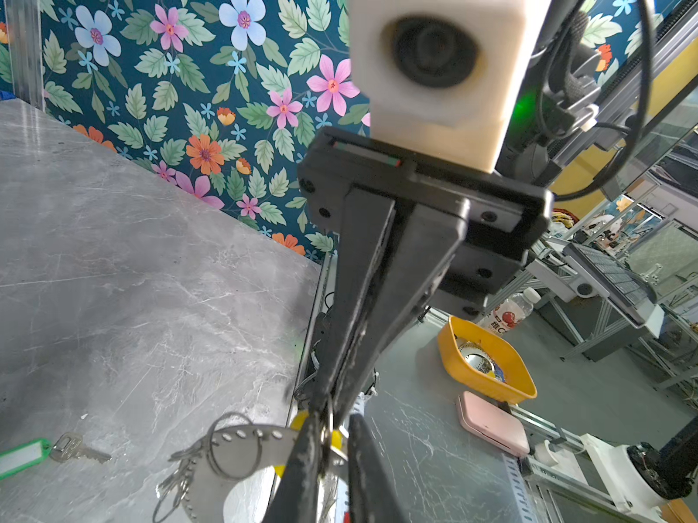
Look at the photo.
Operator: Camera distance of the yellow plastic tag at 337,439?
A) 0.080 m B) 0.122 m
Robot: A) 0.080 m
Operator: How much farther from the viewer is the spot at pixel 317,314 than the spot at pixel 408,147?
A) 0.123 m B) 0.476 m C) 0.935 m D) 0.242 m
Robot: B) 0.476 m
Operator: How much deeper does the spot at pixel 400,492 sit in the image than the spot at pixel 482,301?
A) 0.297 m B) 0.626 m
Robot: A) 0.297 m
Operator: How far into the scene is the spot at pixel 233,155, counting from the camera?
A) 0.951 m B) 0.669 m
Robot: B) 0.669 m
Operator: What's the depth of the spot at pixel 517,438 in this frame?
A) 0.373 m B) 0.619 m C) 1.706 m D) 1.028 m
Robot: B) 0.619 m
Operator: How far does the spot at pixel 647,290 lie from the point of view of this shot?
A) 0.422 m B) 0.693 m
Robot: B) 0.693 m
